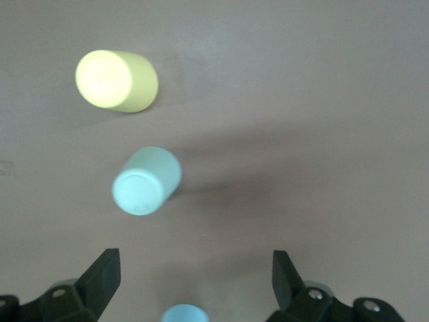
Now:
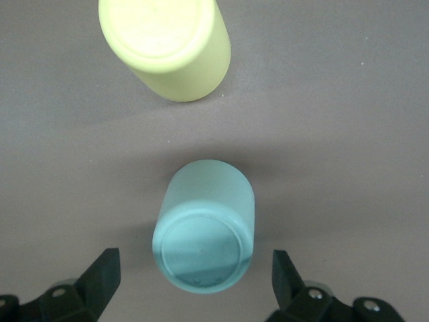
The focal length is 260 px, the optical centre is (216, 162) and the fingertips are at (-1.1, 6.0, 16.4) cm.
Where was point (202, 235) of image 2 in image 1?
[137, 185]
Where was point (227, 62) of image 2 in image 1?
[156, 88]
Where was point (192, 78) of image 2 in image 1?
[129, 105]
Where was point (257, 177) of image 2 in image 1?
[182, 155]
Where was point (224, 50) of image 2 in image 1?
[151, 84]
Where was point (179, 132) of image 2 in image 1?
[131, 131]
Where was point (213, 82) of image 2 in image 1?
[148, 101]
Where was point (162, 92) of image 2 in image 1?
[117, 110]
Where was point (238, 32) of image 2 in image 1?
[161, 70]
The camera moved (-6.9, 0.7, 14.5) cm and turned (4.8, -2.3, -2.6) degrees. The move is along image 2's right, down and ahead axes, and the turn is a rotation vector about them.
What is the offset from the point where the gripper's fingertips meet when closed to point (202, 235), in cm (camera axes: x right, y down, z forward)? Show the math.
In image 1: (137, 185)
Lens distortion: small
Without the rotation = (137, 185) rotated by (-4.8, 2.3, 2.6) degrees = (146, 203)
Disparity in x = 146 - 202 = -56 px
Pixels from centre = 146 - 216 = -70 px
Depth = (focal length × move right - pixels from centre × move ahead) / disparity = (260 × (-6.9) - (-70) × 14.5) / (-56) = (-1794 - (-1015)) / (-56) = -779 / (-56) = 13.9 cm
Right of the camera = (x - centre x) × depth / focal length = (202 - 216) × 13.9 / 260 = -0.7 cm
Down from the camera = (y - centre y) × depth / focal length = (235 - 162) × 13.9 / 260 = 3.9 cm
From the fingertips = (right, down, depth) - fingertips = (-0.7, 3.9, 13.9) - (-1.1, 6.0, 16.4) = (0.4, -2.1, -2.5) cm
Between the fingers? no
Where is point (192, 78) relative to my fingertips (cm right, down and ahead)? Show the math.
In image 1: (129, 105)
Lens distortion: small
Without the rotation = (129, 105) rotated by (-4.8, 2.3, 2.6) degrees = (144, 124)
Disparity in x = 144 - 192 = -48 px
Pixels from centre = 144 - 216 = -72 px
Depth = (focal length × move right - pixels from centre × move ahead) / disparity = (260 × (-6.9) - (-72) × 14.5) / (-48) = (-1794 - (-1044)) / (-48) = -750 / (-48) = 15.6 cm
Right of the camera = (x - centre x) × depth / focal length = (192 - 216) × 15.6 / 260 = -1.4 cm
Down from the camera = (y - centre y) × depth / focal length = (78 - 162) × 15.6 / 260 = -5.0 cm
From the fingertips = (right, down, depth) - fingertips = (-1.4, -5.0, 15.6) - (-1.1, 6.0, 16.4) = (-0.3, -11.0, -0.8) cm
Between the fingers? no
